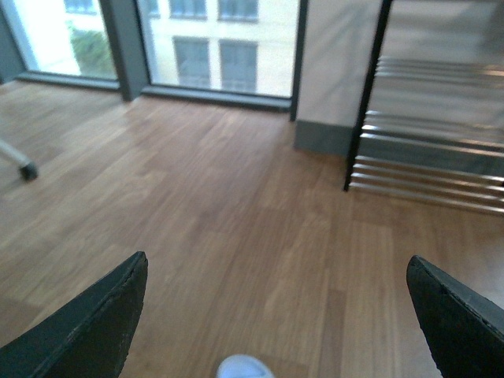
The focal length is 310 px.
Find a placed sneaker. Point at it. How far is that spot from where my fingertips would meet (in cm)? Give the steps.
Where the fingertips would meet: pixel (276, 263), depth ≈ 10.0 cm
Placed sneaker: pixel (239, 365), depth ≈ 55.9 cm
Forward = object depth - fingertip depth = 55.9 - 10.0 = 45.9 cm
Right of the fingertips ≈ -3.2 cm
Down from the fingertips ≈ 28.8 cm
Distance = √(forward² + right² + down²) = √(45.9² + (-3.2)² + 28.8²) = 54.3 cm
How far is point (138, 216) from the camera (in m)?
0.88
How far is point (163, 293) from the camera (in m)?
0.68
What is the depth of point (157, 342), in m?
0.59
